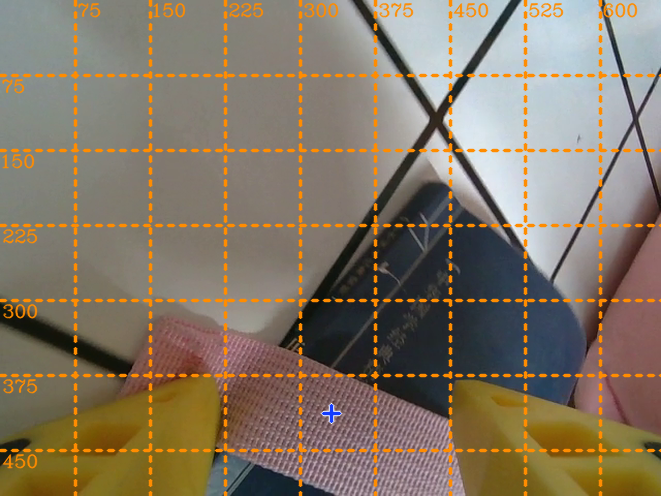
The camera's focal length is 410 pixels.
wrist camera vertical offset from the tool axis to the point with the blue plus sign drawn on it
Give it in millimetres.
down: 5
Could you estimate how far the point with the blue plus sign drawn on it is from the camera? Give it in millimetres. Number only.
96
